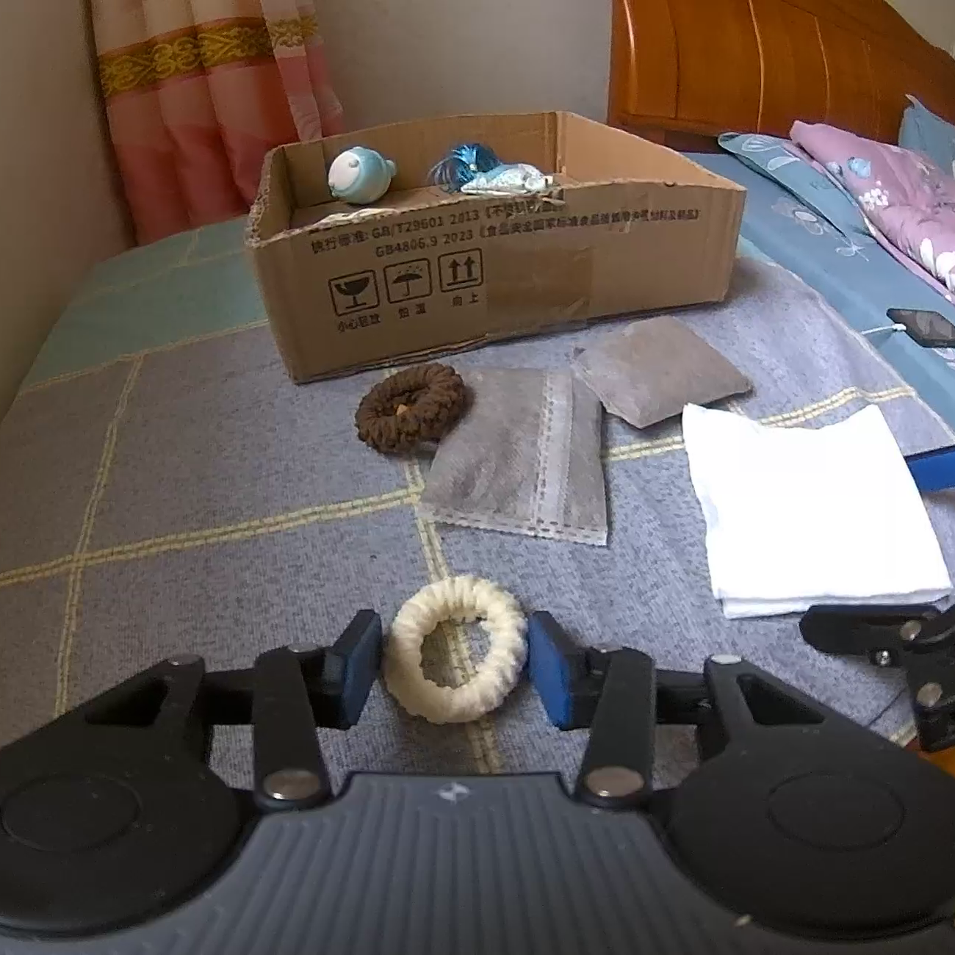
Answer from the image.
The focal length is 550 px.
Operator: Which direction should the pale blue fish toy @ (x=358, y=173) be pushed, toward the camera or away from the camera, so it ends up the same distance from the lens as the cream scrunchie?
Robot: toward the camera
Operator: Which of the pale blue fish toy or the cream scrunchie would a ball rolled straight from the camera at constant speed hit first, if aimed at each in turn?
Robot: the cream scrunchie
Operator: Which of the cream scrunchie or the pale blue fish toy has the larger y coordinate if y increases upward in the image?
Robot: the pale blue fish toy
